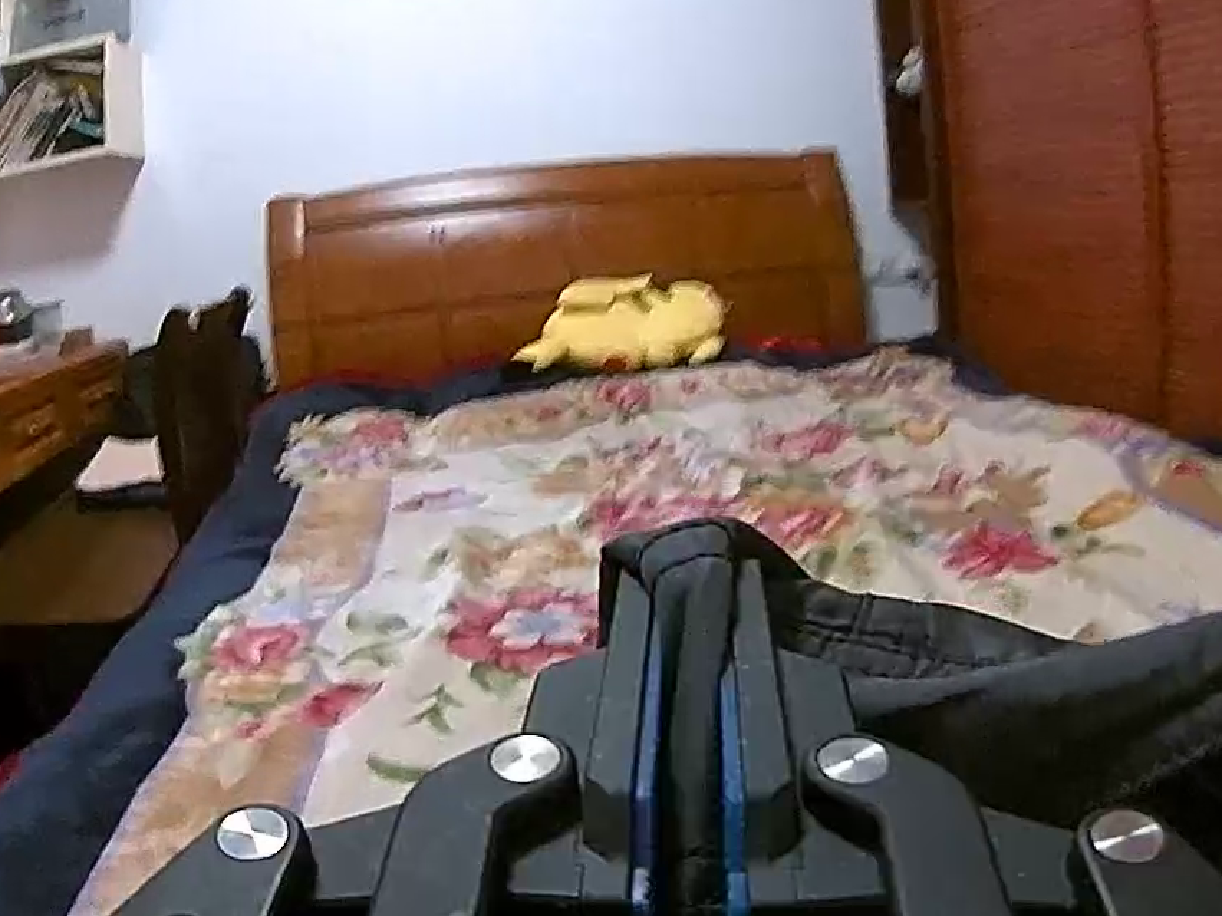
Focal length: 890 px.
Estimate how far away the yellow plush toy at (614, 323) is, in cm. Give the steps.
Real size ≈ 40.0 cm
Edge pixels: (540, 327), (728, 319)
Size in pixels = √((728 − 540)² + (327 − 319)²) = 188 px
Distance from the camera = focal length × real size / size in pixels = 890 × 40.0 / 188 = 189.4 cm
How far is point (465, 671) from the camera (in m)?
0.76
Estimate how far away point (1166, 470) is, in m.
0.96
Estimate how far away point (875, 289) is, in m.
2.30
